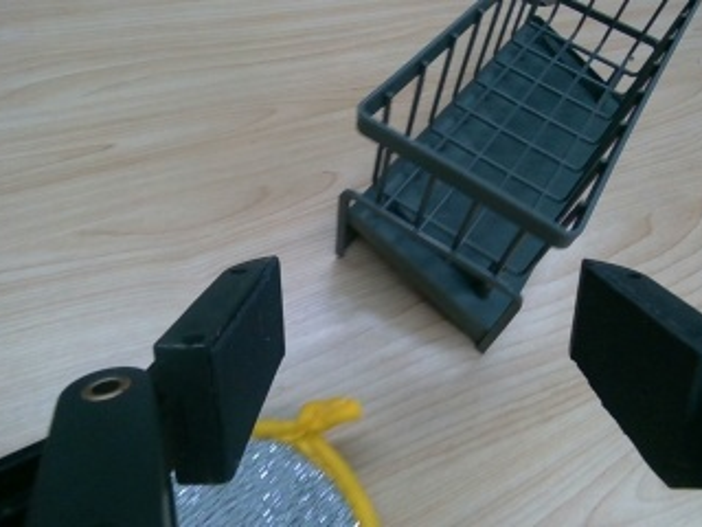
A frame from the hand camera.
<question>Estimate the distance from the camera to pixel x=126, y=214. Give it in centimetres. Use a full sentence.</question>
<answer>The z-distance from the camera to pixel x=126, y=214 is 26.6 cm.</answer>
<question>I'd like the distance from the camera to pixel x=406, y=330. Give it in centimetres. Use a full sentence.</question>
<answer>By my estimate, pixel x=406, y=330 is 24.4 cm from the camera.</answer>
<question>I need to know which of pixel x=297, y=394 and pixel x=281, y=471 is farther from the camera. Use a full sentence.</question>
<answer>Of the two, pixel x=297, y=394 and pixel x=281, y=471, the farther is pixel x=297, y=394.</answer>
<question>Can you tell if pixel x=49, y=262 is closer to the camera than pixel x=650, y=132? True or false?</question>
<answer>True</answer>
<question>is pixel x=117, y=275 closer than 40 cm to the camera
True or false?</question>
<answer>True</answer>
<question>what is distance between pixel x=297, y=394 and pixel x=49, y=262
Give it in centimetres. Use a full sentence.</question>
<answer>Pixel x=297, y=394 and pixel x=49, y=262 sit about 14.1 cm from each other.</answer>
